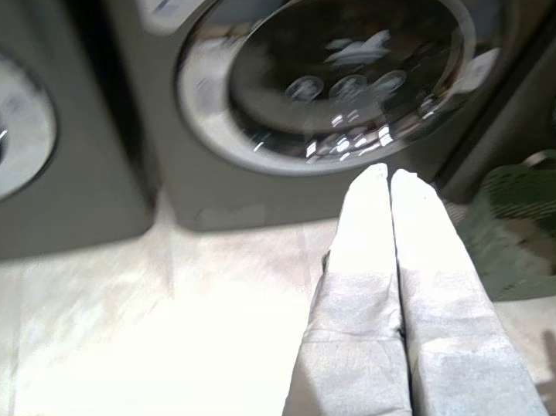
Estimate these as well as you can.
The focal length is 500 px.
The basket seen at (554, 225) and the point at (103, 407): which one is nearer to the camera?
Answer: point at (103, 407)
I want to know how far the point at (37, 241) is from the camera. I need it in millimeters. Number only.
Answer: 1217
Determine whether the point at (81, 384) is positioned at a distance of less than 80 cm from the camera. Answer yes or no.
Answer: No
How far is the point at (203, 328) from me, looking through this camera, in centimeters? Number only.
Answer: 124.9
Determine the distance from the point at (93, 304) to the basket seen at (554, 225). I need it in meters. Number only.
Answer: 1.232
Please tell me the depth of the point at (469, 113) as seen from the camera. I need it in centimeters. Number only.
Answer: 103.7
